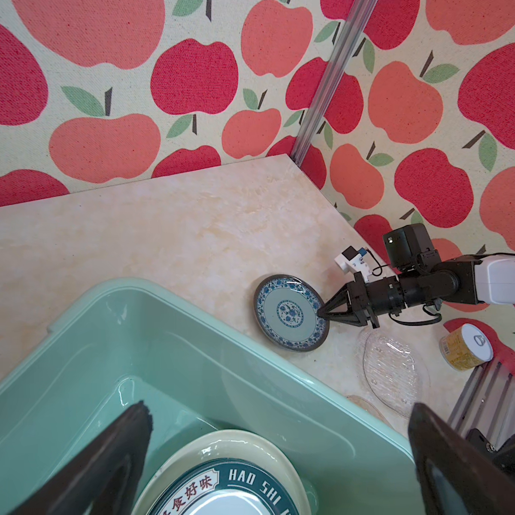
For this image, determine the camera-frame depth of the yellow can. approximately 23.0 in
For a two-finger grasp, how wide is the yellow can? approximately 3.7 in
